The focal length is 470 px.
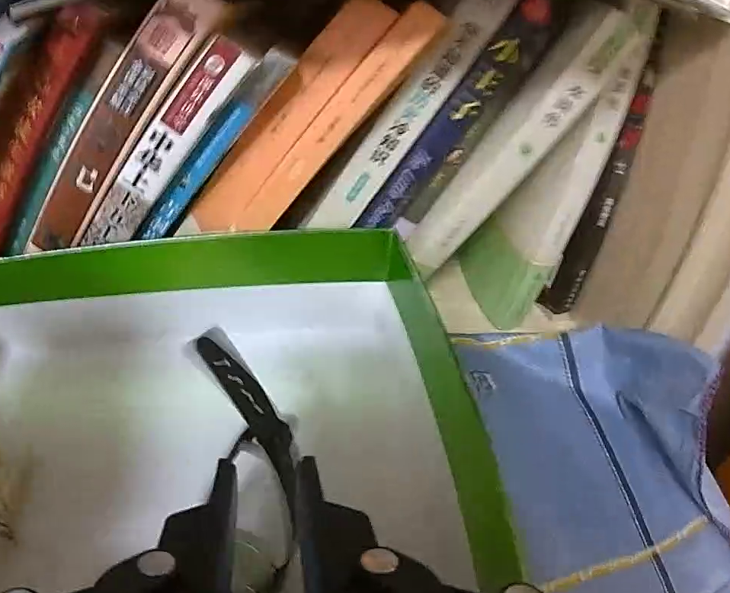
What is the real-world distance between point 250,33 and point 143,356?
0.19 meters

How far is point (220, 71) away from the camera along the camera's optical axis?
0.613 feet

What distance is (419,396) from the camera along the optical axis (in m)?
0.23

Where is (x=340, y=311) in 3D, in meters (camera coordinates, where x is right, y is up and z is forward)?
(-0.015, -0.009, 0.285)

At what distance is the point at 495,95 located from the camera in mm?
219

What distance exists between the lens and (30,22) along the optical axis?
0.466 ft

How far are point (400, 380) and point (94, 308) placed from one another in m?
0.18

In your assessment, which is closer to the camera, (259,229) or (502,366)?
(259,229)

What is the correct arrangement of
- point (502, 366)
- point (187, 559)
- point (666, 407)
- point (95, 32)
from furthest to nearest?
point (502, 366) > point (666, 407) > point (95, 32) > point (187, 559)

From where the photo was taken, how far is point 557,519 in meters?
0.21

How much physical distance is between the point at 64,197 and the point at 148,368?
113 millimetres

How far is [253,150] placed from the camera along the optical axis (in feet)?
0.75

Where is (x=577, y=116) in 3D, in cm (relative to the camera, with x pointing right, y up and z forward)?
(11.0, 9.1, 20.7)

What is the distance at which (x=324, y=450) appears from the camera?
0.23 metres

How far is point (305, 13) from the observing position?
0.20 meters

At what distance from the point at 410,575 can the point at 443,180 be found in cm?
21.4

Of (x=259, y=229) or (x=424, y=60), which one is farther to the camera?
(x=259, y=229)

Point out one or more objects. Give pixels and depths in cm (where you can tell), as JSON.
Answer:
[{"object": "black watch", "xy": [258, 415]}, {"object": "green box", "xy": [155, 274], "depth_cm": 24.1}]
